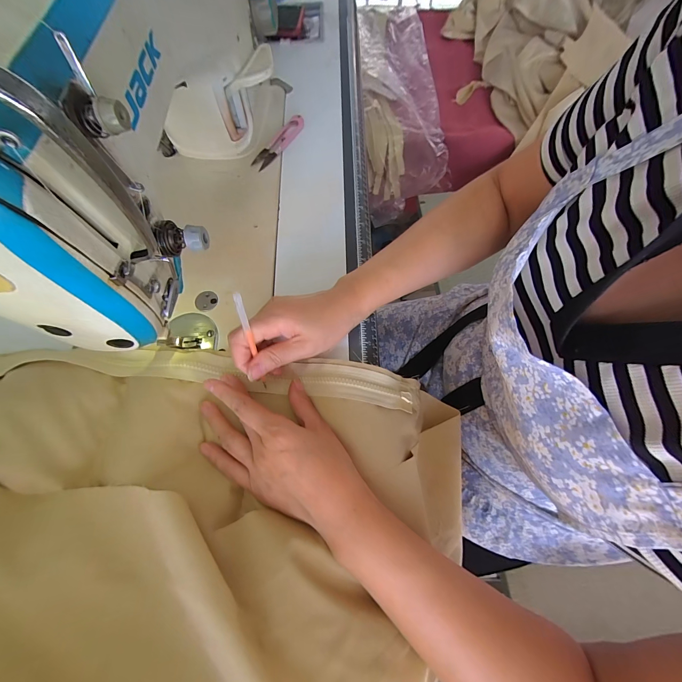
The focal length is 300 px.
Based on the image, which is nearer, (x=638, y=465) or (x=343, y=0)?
(x=638, y=465)

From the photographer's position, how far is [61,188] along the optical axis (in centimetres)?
14.4

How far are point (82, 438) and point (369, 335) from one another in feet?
0.898

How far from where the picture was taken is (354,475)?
0.749 feet

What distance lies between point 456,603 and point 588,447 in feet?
0.428

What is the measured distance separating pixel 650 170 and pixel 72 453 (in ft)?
1.437

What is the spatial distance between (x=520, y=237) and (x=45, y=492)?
412 millimetres

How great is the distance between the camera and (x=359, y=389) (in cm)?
28.3

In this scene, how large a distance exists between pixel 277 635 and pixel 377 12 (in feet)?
3.872

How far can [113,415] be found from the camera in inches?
10.73

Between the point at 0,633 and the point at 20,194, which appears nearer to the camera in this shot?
the point at 20,194

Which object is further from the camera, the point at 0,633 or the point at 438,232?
the point at 438,232

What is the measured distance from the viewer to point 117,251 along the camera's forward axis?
17.6cm

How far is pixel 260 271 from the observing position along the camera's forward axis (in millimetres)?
352

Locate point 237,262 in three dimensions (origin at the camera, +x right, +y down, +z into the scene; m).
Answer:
(-0.121, -0.093, 0.353)

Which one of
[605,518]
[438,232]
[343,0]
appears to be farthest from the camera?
[343,0]

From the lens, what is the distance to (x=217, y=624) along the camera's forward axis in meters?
0.175

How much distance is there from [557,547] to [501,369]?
0.294 metres

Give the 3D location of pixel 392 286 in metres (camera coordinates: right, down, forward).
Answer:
(0.050, -0.053, 0.292)

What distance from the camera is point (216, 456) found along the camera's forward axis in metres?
0.257

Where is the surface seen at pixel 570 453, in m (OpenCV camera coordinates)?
(0.140, 0.068, 0.183)

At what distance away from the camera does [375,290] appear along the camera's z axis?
0.928 feet

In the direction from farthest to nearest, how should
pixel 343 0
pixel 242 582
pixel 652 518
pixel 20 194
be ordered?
pixel 343 0
pixel 242 582
pixel 652 518
pixel 20 194
